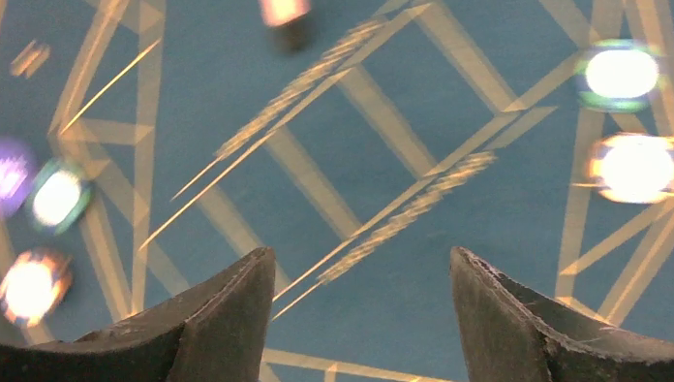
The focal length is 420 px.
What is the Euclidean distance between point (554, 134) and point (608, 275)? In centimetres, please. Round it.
10 centimeters
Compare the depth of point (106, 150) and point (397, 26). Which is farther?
Point (106, 150)
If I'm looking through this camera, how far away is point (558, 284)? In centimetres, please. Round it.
26 centimeters
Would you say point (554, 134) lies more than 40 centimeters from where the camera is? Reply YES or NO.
NO
